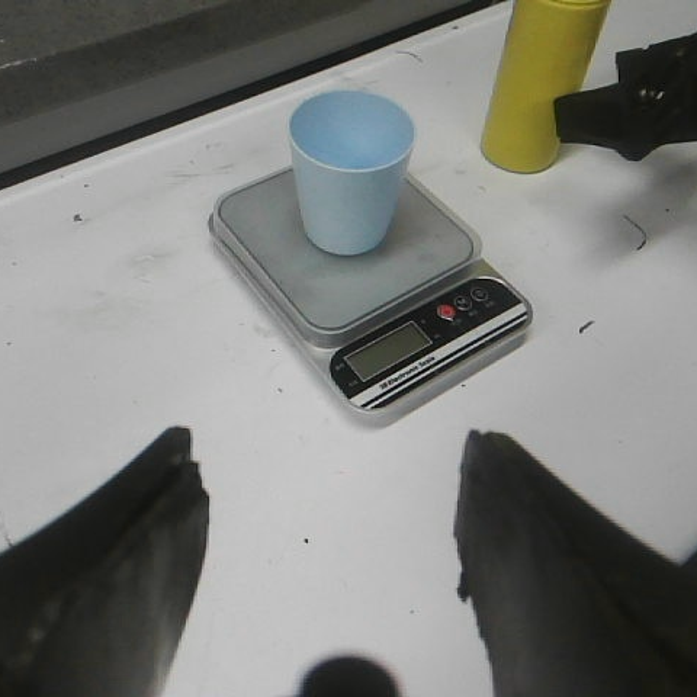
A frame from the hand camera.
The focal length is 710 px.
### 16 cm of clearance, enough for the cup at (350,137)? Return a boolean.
True

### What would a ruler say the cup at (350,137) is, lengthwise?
10.0 cm.

